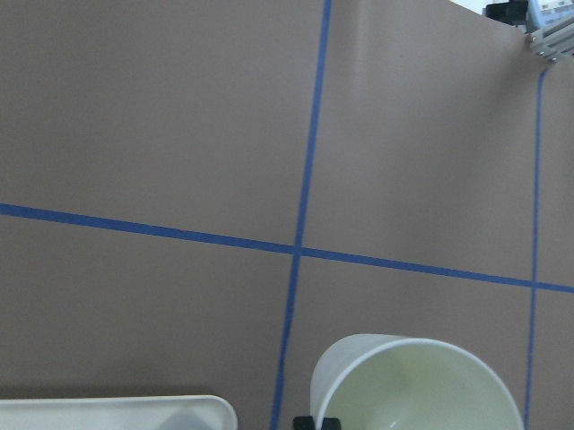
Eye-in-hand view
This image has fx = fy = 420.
[INFO] point (x=450, y=274) depth value: 661 mm
[INFO] closer one (point (x=118, y=55), point (x=369, y=233)): Point (x=118, y=55)
[INFO] point (x=552, y=107) to point (x=551, y=300) straight line: 370 mm
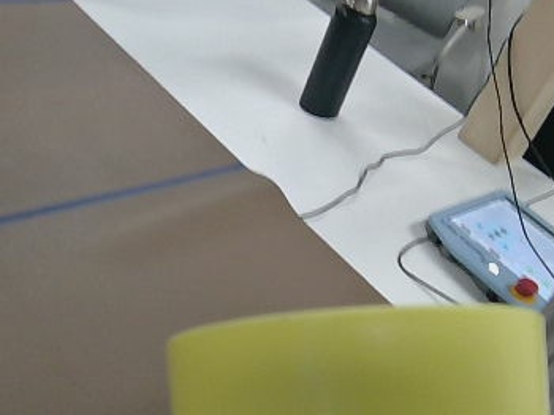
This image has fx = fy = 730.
[INFO] point (x=105, y=144) depth value: 791 mm
[INFO] closer one (point (x=432, y=322), point (x=276, y=72)): Point (x=432, y=322)
[INFO] point (x=238, y=214) to point (x=432, y=322) straight line: 661 mm
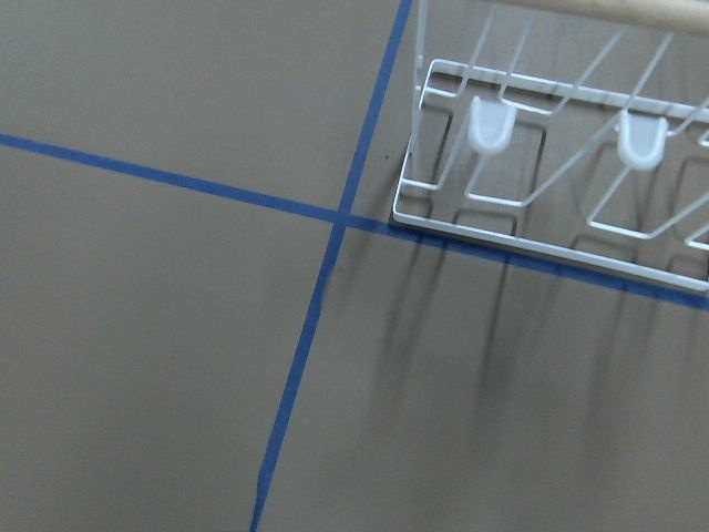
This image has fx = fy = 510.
[INFO] point (x=644, y=486) depth value: 339 mm
[INFO] point (x=503, y=321) to point (x=644, y=486) straight line: 139 mm
